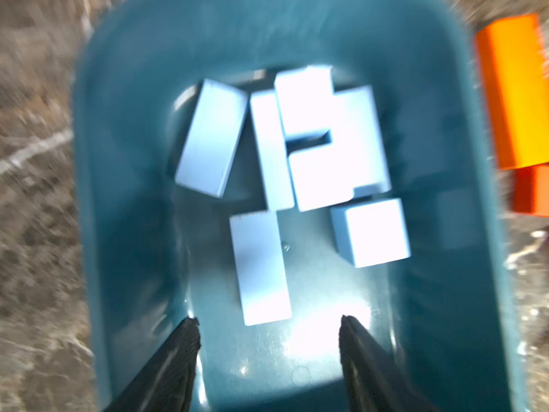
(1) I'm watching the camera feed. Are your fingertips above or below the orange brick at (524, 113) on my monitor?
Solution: In the camera image, the fingertips are below the orange brick at (524, 113).
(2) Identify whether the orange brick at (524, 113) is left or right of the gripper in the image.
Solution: I'd say right.
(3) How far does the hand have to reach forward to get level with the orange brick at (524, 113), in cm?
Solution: 9.5cm along the approach axis.
